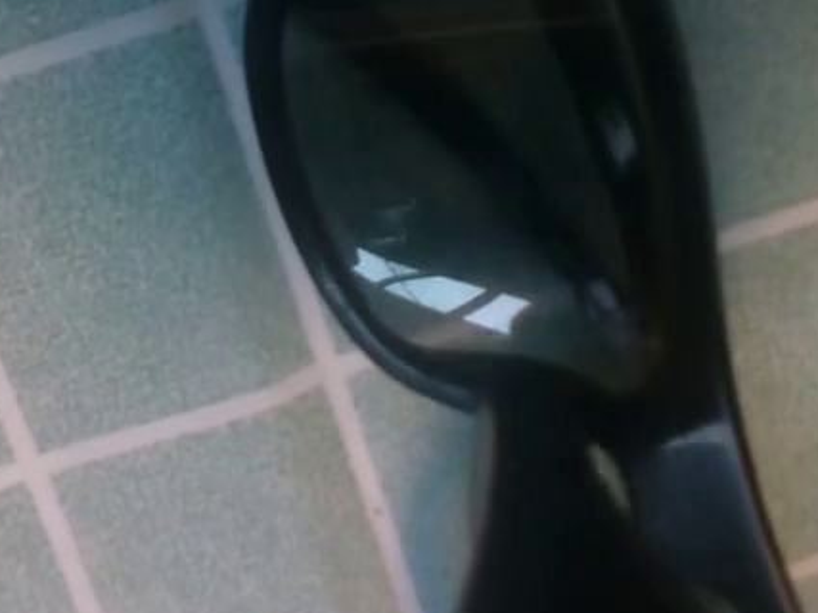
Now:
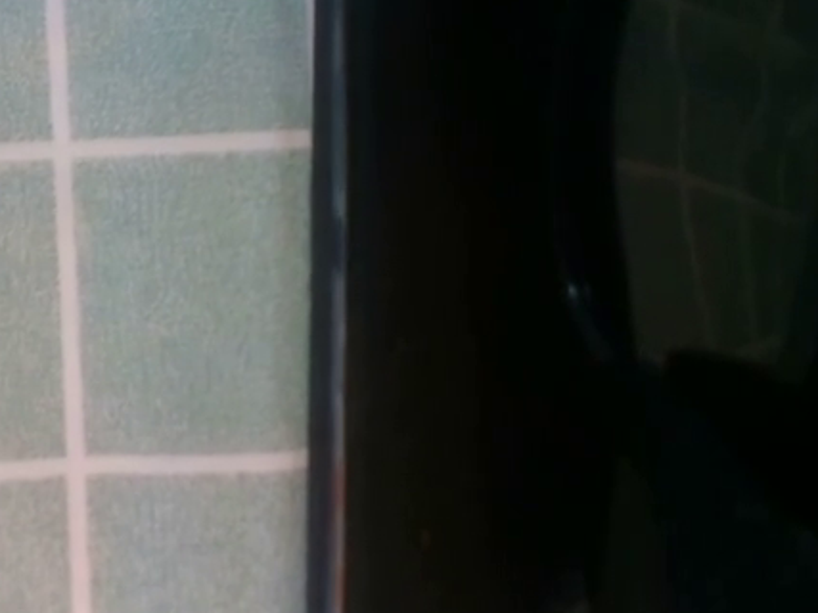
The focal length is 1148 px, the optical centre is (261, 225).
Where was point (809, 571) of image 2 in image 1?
on the gripper
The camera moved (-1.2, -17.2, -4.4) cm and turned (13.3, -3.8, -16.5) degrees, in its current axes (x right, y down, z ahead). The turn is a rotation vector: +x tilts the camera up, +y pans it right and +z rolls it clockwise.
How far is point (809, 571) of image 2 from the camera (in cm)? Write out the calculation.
In image 1: it moves with the camera, so can't triangulate
Depth ≈ 8.0 cm
